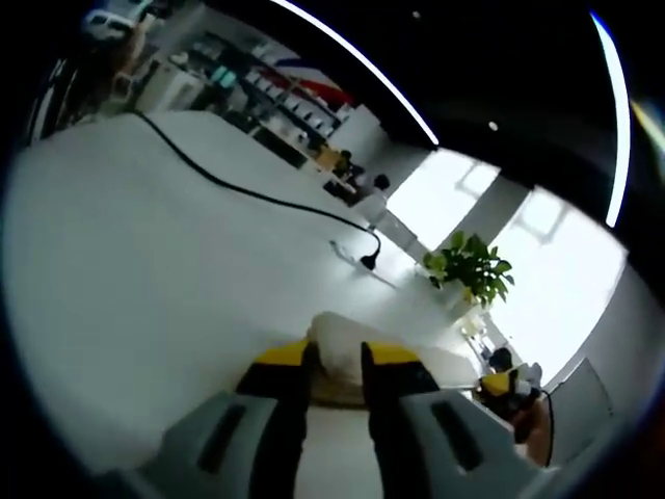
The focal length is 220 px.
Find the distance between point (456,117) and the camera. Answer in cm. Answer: 267.0
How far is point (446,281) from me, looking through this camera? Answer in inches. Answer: 35.6
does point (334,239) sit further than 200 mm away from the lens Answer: Yep
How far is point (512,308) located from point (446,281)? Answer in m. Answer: 1.735
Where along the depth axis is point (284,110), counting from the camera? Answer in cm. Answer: 391.2
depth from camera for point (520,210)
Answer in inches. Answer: 82.2
